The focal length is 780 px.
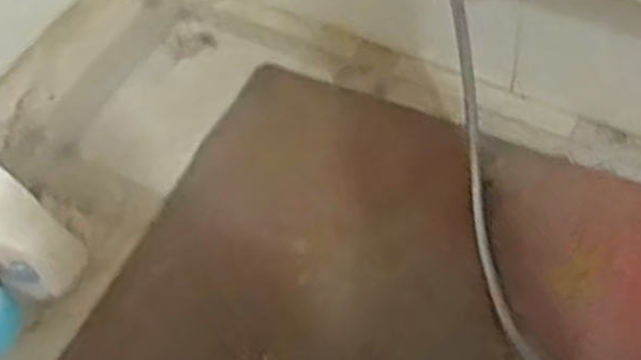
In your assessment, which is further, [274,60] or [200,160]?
[274,60]

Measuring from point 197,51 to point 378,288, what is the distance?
0.416 m

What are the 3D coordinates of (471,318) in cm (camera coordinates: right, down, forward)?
(17.0, 15.5, 86.4)

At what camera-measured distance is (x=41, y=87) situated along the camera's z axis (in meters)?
1.095

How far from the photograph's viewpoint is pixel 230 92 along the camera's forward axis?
41.21 inches

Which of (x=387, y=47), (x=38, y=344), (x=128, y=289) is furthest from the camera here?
(x=387, y=47)

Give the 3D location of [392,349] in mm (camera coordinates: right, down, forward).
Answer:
(82, 187, 865)

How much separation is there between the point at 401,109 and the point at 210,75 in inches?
10.08

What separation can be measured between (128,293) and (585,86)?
57.7 cm

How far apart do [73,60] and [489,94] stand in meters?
0.561

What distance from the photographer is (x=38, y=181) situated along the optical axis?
1.002 metres

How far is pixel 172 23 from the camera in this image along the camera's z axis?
1.127m

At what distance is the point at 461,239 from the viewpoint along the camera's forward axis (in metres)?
0.892

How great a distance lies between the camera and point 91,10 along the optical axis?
1149 mm

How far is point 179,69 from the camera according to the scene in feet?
3.481

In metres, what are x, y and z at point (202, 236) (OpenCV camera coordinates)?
(-0.124, 0.060, 0.882)

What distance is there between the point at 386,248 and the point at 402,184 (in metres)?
0.081

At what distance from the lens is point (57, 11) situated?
1.139 metres

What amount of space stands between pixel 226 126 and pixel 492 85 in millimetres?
333

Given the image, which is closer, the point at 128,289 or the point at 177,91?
the point at 128,289

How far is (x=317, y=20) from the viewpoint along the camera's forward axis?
1.105 metres

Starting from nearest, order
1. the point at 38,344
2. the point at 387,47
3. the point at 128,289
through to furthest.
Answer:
the point at 128,289
the point at 38,344
the point at 387,47

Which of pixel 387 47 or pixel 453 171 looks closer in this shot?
pixel 453 171
